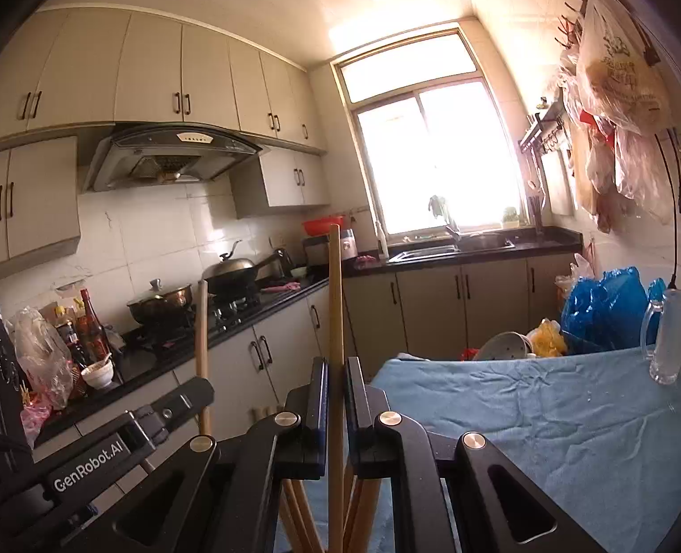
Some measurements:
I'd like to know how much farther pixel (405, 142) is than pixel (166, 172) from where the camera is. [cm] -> 83 centimetres
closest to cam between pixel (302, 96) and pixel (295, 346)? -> pixel (295, 346)
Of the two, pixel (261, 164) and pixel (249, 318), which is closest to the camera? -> pixel (249, 318)
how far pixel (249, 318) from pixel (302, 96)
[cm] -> 181 centimetres
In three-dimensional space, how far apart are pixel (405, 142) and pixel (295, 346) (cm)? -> 167 centimetres
